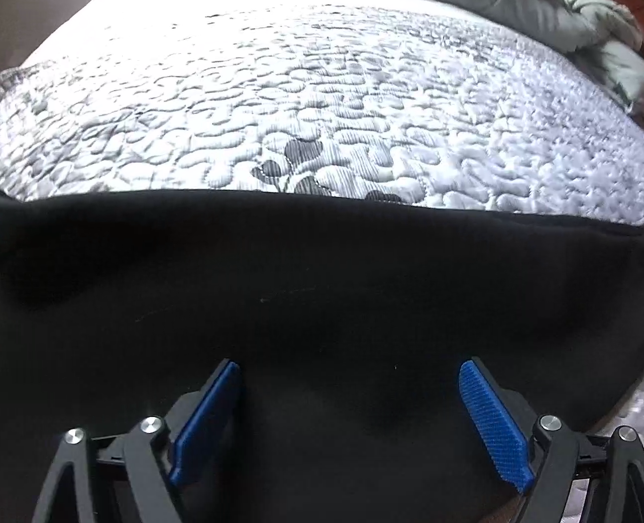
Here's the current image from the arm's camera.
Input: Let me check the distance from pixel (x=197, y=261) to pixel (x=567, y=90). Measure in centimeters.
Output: ~60.8 centimeters
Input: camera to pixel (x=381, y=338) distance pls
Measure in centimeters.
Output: ~12.4 centimeters
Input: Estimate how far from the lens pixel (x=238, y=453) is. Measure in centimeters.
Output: ~9.7 centimeters
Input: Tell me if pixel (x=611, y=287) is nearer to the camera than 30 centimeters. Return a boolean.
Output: true
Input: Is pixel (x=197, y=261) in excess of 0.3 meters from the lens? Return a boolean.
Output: false
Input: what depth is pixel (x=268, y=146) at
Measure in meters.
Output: ~0.184 meters
